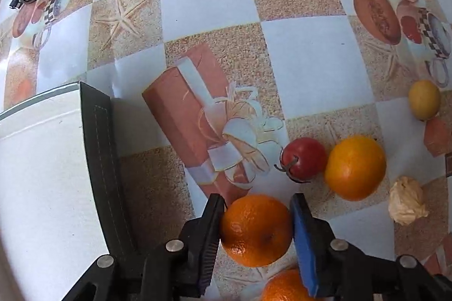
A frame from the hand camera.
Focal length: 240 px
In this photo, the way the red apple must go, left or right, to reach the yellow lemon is right.
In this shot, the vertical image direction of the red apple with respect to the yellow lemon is down.
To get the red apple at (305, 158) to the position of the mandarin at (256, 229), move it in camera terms 1 inch left, 1 inch down and 1 inch back.
